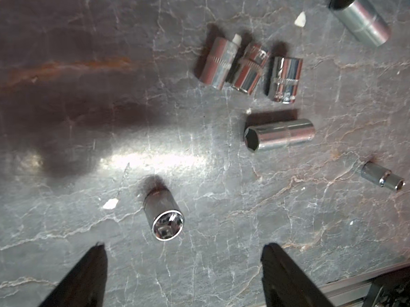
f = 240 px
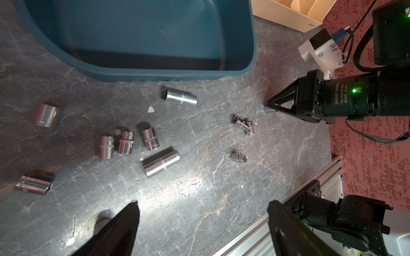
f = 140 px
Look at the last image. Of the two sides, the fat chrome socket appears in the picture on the left.
